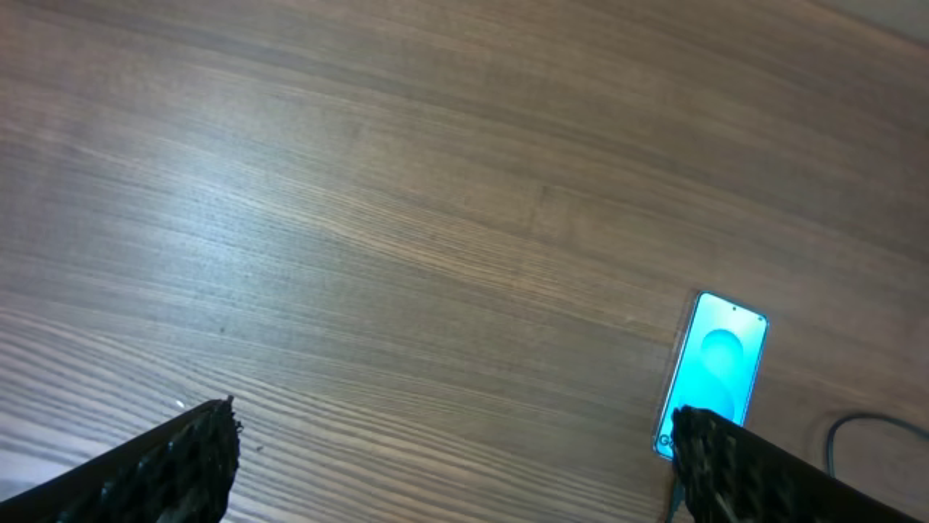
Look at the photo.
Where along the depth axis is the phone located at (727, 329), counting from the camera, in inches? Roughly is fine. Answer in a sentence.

From the lens, the phone is about 16 inches away.

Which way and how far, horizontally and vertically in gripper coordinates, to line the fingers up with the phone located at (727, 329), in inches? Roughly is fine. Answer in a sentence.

To line the gripper up with the phone located at (727, 329) in its own frame, it should move 9 inches right and 6 inches down.

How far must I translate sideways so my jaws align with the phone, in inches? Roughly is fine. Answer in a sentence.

The lateral offset of the phone from the gripper fingertips is 9 inches right.

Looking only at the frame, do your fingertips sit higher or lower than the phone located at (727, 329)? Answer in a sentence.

The fingertips are lower in the frame.

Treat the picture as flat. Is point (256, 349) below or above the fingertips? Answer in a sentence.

Point (256, 349) appears above the fingertips in the picture.

